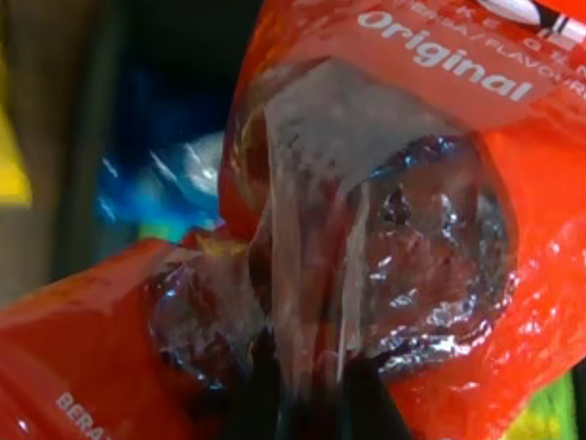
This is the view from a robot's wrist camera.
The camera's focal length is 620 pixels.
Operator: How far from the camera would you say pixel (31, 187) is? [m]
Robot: Pixel (31, 187) sits about 0.214 m away.
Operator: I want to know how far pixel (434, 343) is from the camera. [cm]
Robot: Its depth is about 9.1 cm.
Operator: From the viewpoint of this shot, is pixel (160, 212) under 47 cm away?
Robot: yes
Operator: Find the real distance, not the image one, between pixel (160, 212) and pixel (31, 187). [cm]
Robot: I get 4.6 cm.
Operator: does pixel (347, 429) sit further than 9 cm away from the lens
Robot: no
